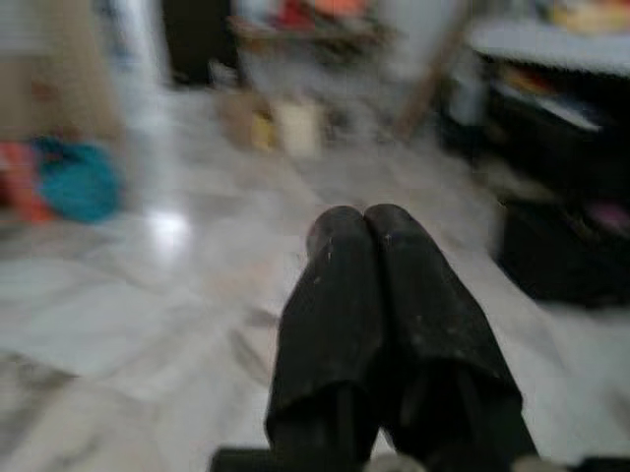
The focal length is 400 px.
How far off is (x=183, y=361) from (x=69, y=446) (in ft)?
0.937

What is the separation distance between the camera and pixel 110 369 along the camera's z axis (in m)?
0.997

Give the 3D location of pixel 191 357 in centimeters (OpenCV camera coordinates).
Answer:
(-32.4, 31.4, 102.8)

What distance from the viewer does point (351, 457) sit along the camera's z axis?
8.0 centimetres

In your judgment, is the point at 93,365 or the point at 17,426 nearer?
the point at 17,426

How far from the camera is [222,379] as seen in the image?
97.3 cm

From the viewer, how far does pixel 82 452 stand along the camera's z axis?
83.1cm

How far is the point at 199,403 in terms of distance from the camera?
917 mm

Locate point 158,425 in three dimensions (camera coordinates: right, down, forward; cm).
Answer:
(-34.9, 41.8, 87.4)

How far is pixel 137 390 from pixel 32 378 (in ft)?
0.901

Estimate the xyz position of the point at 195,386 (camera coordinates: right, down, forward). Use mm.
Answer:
(-292, 363, 954)

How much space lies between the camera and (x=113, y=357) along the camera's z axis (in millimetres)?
1027

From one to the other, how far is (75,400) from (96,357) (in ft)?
0.415

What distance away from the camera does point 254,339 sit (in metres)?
1.082

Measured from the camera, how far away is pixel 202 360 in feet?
3.352

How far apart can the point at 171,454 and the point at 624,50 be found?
1631 millimetres

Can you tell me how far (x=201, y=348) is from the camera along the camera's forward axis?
1054mm

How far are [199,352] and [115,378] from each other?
0.205 metres

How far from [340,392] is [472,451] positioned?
1.18 inches
